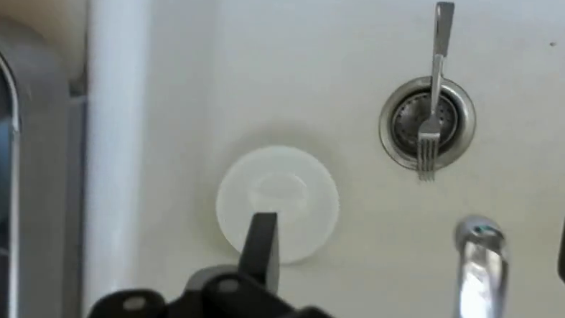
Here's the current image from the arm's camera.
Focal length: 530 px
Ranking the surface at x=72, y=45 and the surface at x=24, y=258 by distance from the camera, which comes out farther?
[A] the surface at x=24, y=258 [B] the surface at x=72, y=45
B
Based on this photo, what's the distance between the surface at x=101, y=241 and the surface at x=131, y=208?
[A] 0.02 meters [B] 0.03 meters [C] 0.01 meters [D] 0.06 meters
D
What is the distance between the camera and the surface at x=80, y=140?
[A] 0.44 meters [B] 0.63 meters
B
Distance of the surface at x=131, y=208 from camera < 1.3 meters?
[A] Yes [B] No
A
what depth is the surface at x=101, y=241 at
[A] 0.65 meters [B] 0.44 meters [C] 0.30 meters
A
